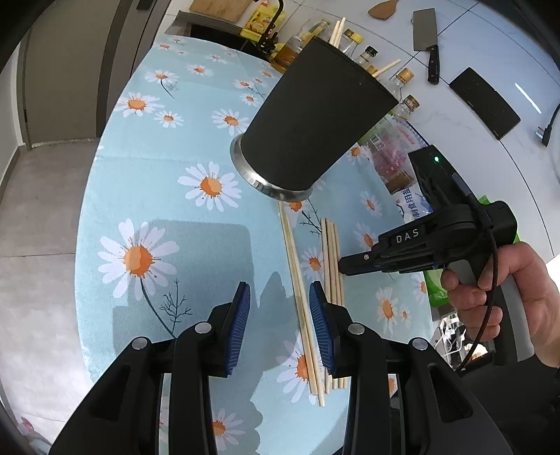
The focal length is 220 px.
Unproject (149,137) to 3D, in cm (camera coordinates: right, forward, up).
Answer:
(-13.8, 17.9, 10.1)

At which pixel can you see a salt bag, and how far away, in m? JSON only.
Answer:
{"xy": [409, 207], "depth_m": 0.351}

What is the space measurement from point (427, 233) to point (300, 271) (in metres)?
0.120

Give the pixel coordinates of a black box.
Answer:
(484, 102)

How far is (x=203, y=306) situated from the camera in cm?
14.1

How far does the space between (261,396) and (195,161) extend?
218mm

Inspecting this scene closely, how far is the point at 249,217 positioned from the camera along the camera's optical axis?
0.203 meters

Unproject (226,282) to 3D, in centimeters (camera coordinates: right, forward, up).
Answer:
(-4.2, 15.9, -3.7)

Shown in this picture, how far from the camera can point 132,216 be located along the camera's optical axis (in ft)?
0.454

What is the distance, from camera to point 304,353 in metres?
0.163

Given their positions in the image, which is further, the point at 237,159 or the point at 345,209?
the point at 345,209

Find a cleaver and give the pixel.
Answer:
[425, 38]

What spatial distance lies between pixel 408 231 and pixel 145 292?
19.7 centimetres

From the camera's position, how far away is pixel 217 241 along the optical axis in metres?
0.172

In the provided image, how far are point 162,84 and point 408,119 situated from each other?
514mm

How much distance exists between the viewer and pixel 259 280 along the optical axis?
0.176m

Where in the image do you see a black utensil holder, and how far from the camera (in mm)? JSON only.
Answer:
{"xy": [315, 116], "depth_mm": 164}

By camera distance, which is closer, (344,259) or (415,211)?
(344,259)

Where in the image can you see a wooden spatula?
[383,8]

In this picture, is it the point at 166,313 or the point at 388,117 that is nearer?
the point at 166,313

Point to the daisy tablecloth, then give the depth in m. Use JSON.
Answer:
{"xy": [157, 195], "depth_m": 0.159}

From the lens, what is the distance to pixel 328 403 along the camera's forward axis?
14.7 centimetres

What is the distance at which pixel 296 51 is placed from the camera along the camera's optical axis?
490 mm
